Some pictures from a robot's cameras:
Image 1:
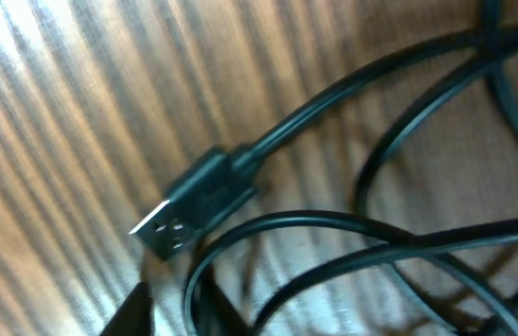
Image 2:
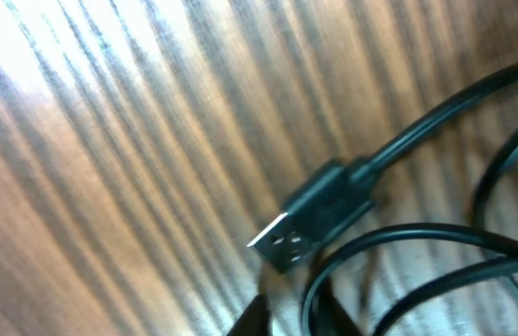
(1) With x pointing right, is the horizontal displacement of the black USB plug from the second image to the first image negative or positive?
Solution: negative
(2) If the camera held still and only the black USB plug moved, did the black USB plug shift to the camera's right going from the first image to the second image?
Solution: yes
